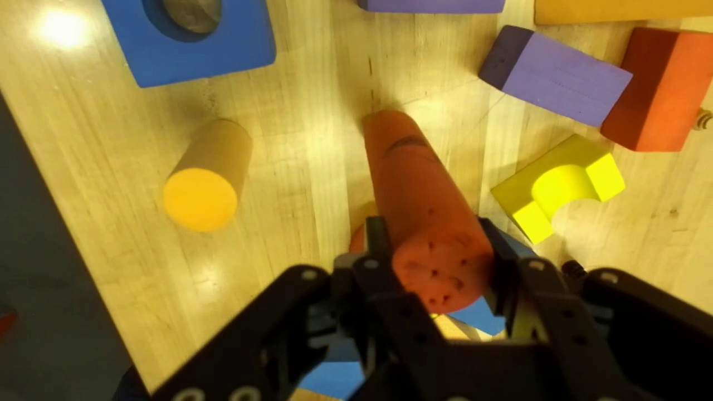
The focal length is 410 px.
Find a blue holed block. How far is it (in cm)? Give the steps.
Location: (234, 39)
Endpoints: (119, 43), (274, 43)
Size in the image = 274 - 119 = 155 px
Physical size ≈ 7.7 cm
Depth = focal length · physical size / size in the image = 410 · 7.7 / 155 = 20.4 cm
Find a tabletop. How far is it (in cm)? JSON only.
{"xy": [301, 167], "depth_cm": 29.2}
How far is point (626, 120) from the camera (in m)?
0.281
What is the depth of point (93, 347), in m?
1.479
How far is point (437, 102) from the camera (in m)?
0.281
